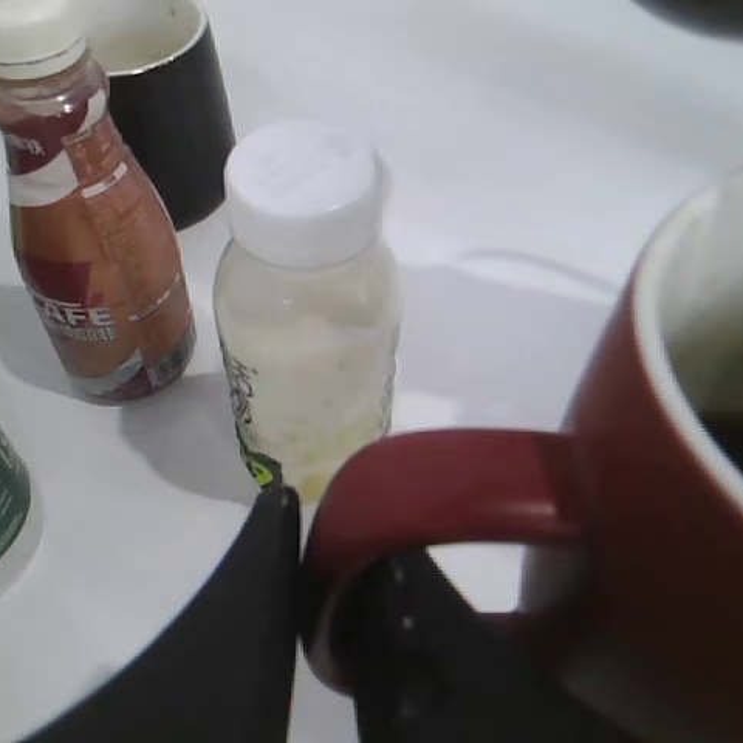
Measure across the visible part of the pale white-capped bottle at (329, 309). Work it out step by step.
True span: about 5.3 cm
Edges: (216, 324), (400, 300)
Apparent span = sqrt((400 - 216)^2 + (324 - 300)^2) = 186 px
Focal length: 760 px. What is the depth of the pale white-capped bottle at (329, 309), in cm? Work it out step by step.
Distance = focal length * true span / apparent span = 760 * 5.3 / 186 = 21.7 cm
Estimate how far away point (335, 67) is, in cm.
47.0
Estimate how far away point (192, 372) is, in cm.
32.0
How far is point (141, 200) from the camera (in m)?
0.26
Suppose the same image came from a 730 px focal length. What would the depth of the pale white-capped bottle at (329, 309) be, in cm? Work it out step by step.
Distance = focal length * true span / apparent span = 730 * 5.3 / 186 = 20.8 cm
